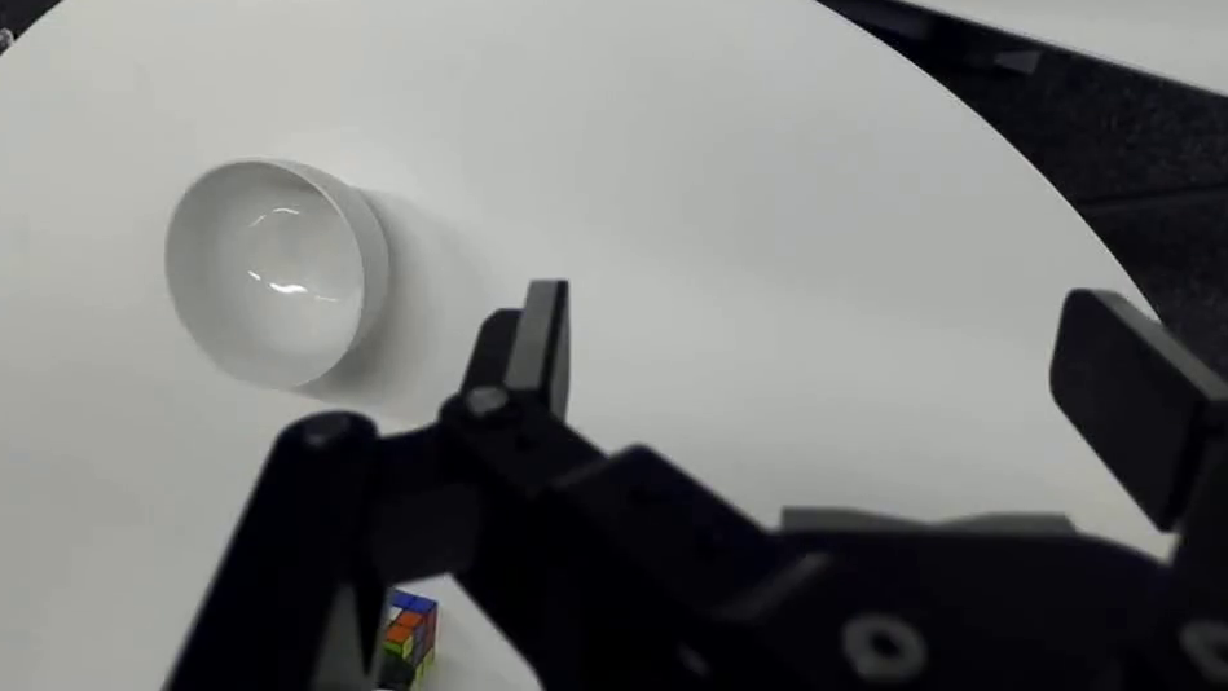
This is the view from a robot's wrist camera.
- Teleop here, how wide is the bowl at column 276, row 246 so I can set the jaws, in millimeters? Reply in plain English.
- Width-wise, the bowl at column 276, row 246 comes in at 152 millimeters.
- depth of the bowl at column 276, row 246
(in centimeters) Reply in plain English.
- Seen from the camera, the bowl at column 276, row 246 lies at a depth of 63.9 centimeters.
